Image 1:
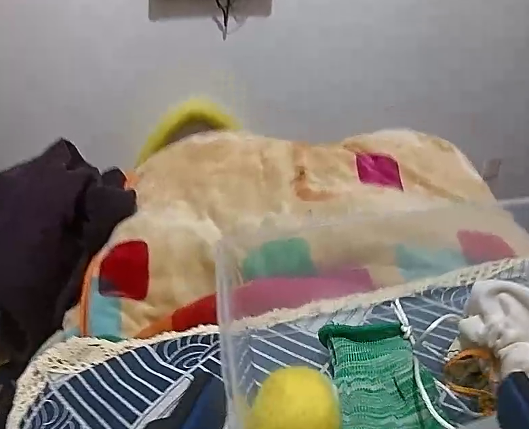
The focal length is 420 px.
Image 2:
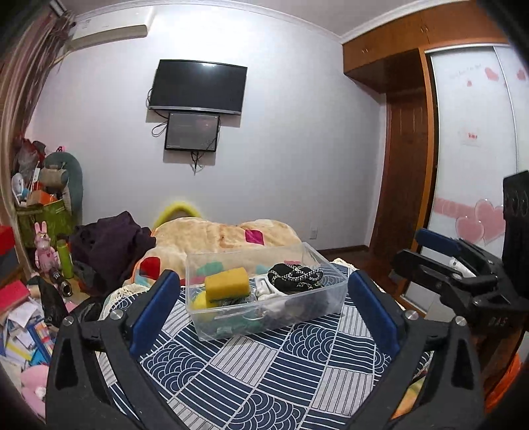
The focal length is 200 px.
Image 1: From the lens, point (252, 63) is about 1.418 metres away.
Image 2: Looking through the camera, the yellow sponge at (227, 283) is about 0.267 metres away.
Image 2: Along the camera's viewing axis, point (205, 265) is 0.387 metres out.
